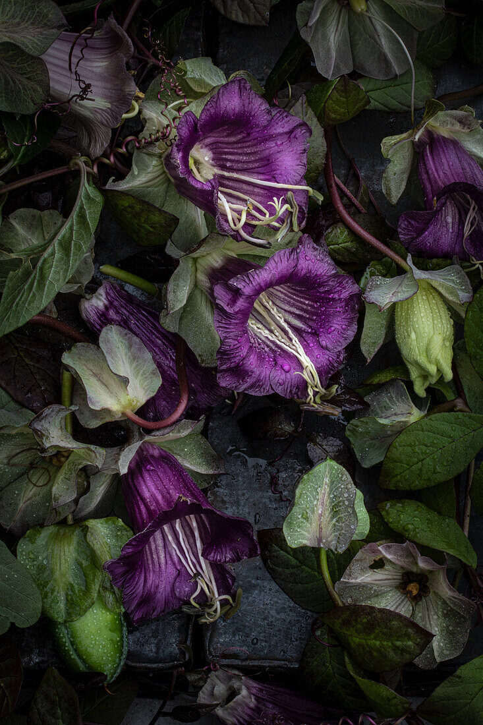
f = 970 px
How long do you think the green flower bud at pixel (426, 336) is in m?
0.047 m
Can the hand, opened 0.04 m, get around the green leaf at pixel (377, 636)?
yes
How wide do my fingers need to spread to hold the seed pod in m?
0.032 m
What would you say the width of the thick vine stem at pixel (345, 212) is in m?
0.004 m
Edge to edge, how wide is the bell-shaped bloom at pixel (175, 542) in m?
0.059 m
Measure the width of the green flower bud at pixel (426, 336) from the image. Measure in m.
0.023 m
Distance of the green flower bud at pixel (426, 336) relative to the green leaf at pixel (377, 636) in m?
0.121 m
